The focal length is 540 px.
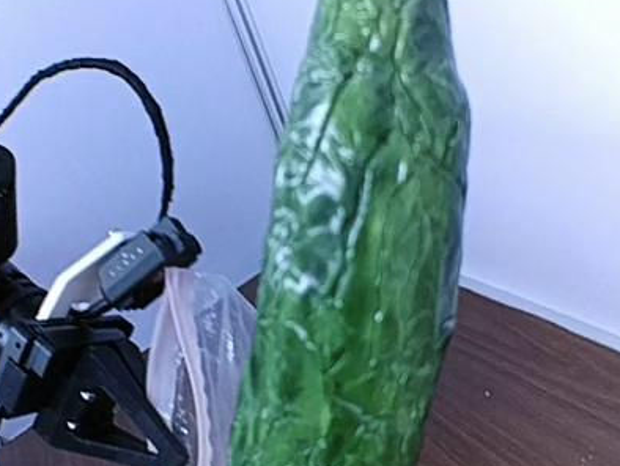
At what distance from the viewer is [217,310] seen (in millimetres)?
286

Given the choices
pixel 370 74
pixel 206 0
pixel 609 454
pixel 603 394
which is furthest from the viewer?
pixel 206 0

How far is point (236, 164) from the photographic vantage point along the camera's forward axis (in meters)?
0.940

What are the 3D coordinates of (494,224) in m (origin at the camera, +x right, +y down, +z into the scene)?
(0.240, -0.012, 0.666)

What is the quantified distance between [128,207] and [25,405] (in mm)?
623

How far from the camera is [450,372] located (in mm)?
605

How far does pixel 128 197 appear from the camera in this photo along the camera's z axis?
2.731 ft

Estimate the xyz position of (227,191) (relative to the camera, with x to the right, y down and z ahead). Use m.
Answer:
(-0.146, -0.074, 0.940)

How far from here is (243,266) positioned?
989mm

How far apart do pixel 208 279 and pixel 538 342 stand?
46.5 cm

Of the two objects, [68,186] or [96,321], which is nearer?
[96,321]

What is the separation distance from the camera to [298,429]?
6.1cm

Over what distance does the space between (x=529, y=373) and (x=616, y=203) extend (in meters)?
0.213

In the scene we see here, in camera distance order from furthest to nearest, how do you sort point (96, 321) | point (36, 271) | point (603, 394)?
point (36, 271) → point (603, 394) → point (96, 321)

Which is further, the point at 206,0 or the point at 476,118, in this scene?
the point at 206,0

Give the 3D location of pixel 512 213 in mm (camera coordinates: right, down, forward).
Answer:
(249, -26, 627)

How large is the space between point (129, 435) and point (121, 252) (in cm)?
10.7

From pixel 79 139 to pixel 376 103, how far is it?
0.804 m

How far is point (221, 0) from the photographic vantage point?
84.7 cm

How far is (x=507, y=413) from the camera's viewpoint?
1.727 ft

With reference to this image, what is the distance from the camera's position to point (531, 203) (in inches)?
23.48

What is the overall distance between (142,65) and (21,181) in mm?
263

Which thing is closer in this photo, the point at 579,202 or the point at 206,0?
the point at 579,202
